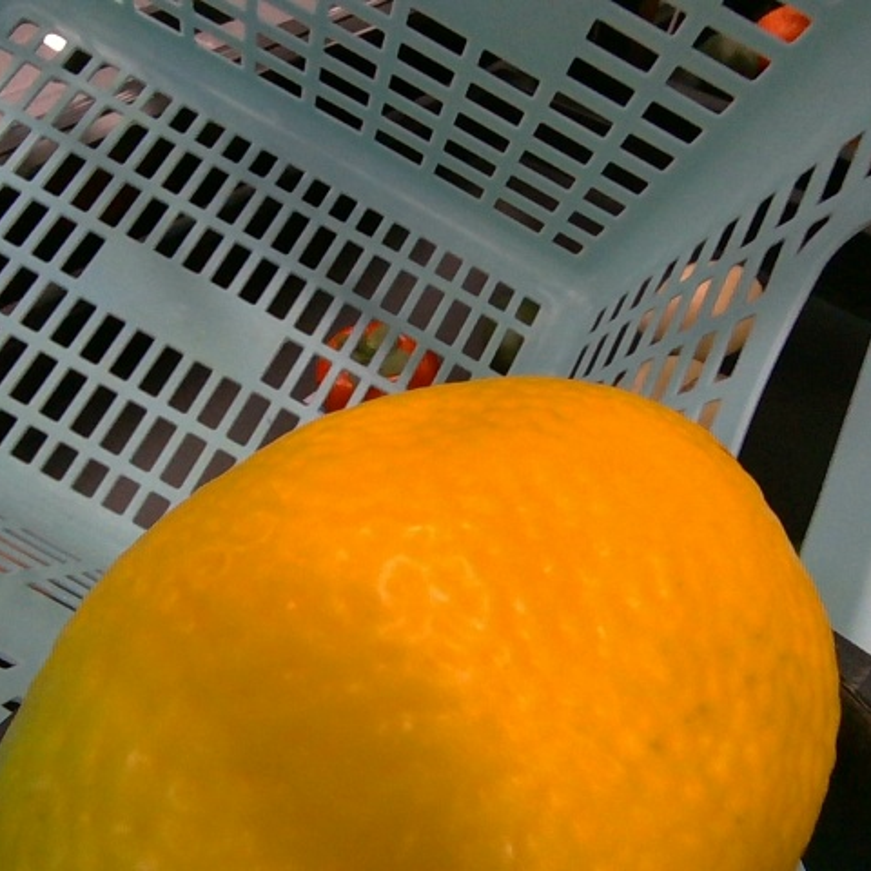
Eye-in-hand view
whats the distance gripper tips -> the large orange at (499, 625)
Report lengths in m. 0.046m
